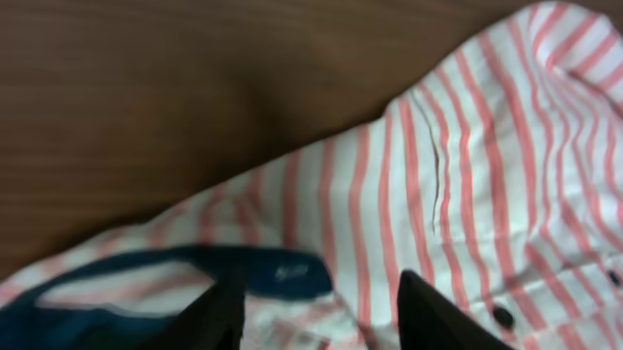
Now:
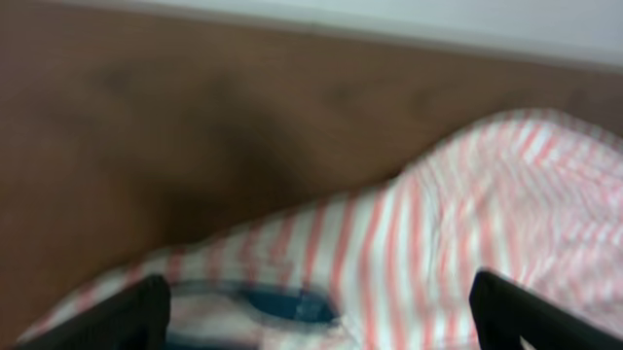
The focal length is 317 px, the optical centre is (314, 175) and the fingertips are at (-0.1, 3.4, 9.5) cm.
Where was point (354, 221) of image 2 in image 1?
[336, 160]
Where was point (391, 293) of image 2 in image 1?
[388, 242]
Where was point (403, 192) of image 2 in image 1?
[394, 121]
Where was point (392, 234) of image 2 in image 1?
[386, 173]
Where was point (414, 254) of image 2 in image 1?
[413, 194]
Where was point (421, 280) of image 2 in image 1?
[423, 225]
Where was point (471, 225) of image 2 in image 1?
[479, 154]
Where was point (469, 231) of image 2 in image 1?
[477, 163]
